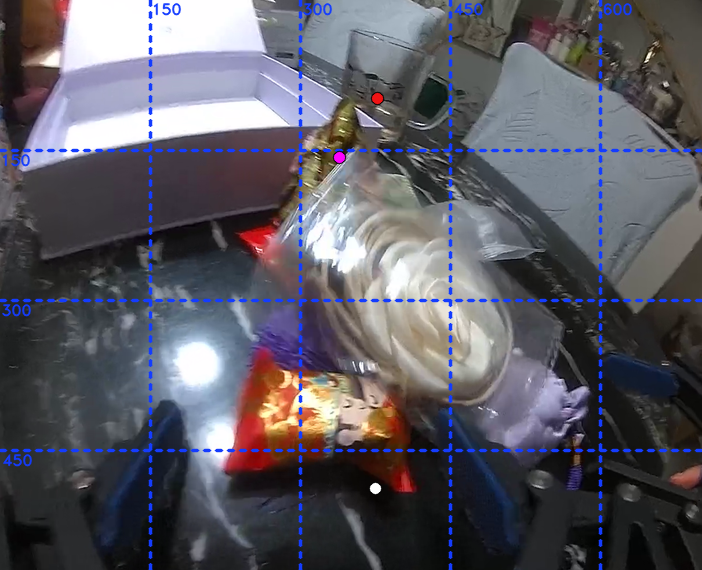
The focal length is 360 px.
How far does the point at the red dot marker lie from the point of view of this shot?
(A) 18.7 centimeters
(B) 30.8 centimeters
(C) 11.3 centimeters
(B)
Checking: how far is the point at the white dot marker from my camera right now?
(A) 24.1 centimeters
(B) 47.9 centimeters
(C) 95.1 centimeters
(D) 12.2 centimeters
(D)
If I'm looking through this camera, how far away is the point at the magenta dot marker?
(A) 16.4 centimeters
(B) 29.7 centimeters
(A)
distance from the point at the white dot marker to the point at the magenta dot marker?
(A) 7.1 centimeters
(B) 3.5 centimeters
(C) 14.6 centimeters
(C)
